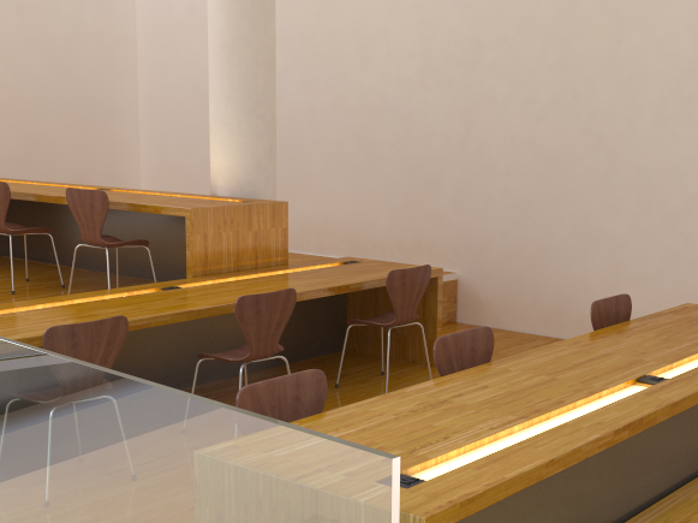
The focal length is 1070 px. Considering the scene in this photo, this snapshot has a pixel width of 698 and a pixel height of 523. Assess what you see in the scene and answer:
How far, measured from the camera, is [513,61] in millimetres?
7396

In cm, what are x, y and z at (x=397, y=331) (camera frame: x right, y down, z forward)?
(30, 44, 663)

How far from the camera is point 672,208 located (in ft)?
22.0

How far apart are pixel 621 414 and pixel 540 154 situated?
432cm

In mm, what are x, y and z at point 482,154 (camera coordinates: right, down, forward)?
(956, -764, 7633)

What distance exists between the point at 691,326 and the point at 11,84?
255 inches

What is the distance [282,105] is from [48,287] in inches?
109

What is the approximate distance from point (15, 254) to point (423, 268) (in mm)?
3944

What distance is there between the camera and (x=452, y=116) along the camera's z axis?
25.5 ft

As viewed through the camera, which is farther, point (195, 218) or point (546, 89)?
point (546, 89)

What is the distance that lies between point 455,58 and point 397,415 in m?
4.95

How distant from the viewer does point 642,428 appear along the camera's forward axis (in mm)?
3182

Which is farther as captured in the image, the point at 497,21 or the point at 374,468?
the point at 497,21

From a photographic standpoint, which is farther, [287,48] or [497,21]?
[287,48]

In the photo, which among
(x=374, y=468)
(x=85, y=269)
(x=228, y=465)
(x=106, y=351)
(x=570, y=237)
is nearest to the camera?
(x=374, y=468)

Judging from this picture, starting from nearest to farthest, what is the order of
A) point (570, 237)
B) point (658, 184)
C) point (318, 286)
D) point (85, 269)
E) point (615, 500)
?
1. point (615, 500)
2. point (318, 286)
3. point (658, 184)
4. point (570, 237)
5. point (85, 269)

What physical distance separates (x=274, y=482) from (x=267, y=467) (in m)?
0.04

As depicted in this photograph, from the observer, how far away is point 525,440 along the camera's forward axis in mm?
2929

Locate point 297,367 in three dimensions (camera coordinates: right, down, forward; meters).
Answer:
(-0.31, 0.64, 6.43)

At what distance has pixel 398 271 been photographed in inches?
223

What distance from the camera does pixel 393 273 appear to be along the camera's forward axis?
5651 millimetres

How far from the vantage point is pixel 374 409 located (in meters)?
3.25

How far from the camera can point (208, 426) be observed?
2.70 metres
